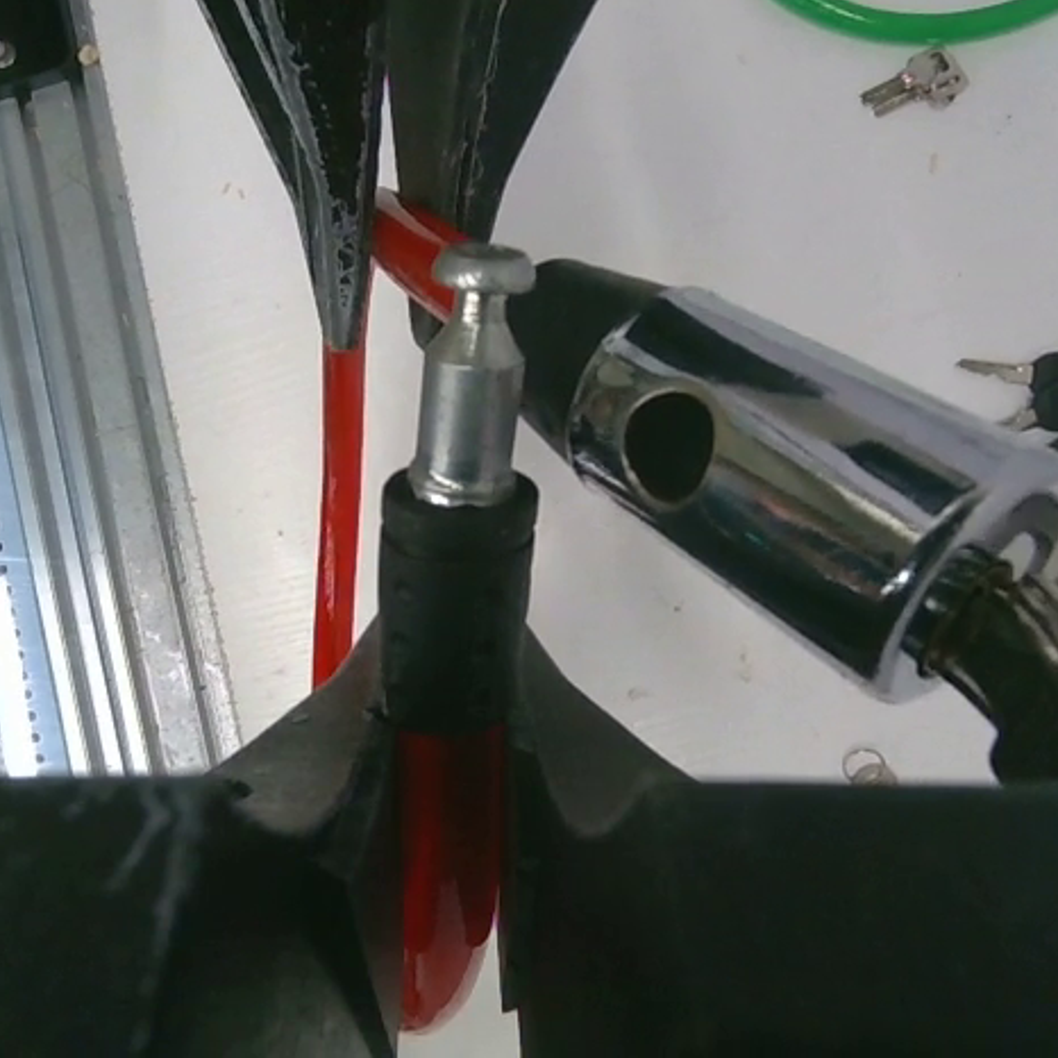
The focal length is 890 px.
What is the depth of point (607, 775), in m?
0.08
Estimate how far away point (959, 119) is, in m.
0.40
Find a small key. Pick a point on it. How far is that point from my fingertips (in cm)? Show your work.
Where the fingertips would meet: at (453, 624), depth ≈ 14.9 cm
Small key: at (936, 80), depth ≈ 39.3 cm
Ahead = object depth − fingertip depth = 39.3 − 14.9 = 24.4 cm
Right of the fingertips ≈ 21.5 cm
Down from the fingertips ≈ -21.5 cm
Total distance = √(ahead² + right² + down²) = √(24.4² + 21.5² + (-21.5)²) = 39.0 cm
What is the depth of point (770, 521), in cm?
7.6
